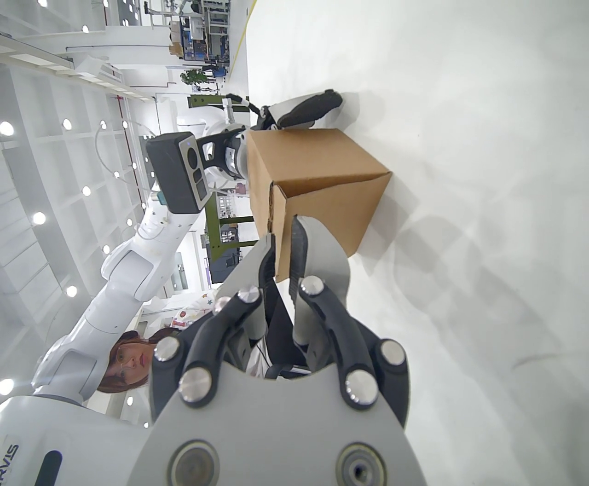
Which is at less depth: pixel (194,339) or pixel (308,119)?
Pixel (194,339).
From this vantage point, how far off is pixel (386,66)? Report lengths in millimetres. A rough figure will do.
Approximately 130 mm.
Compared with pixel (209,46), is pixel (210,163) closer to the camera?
Yes.
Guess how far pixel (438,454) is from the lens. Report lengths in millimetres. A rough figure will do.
Approximately 126 mm.
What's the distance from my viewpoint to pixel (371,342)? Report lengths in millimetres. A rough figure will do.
Approximately 72 mm.
